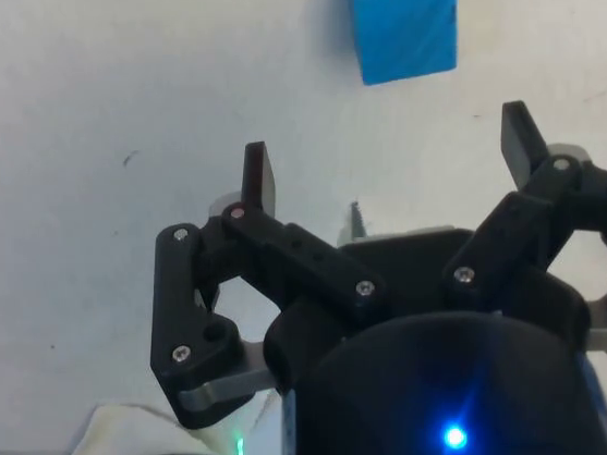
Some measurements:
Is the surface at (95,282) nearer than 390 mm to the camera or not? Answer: No.
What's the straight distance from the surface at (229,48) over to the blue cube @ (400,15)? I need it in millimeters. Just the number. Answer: 110
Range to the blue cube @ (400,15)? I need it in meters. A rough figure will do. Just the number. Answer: 0.32
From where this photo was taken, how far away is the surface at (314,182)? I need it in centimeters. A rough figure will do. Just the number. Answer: 45
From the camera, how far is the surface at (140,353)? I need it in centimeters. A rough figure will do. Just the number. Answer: 57
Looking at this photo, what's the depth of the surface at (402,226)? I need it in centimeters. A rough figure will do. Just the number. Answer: 48
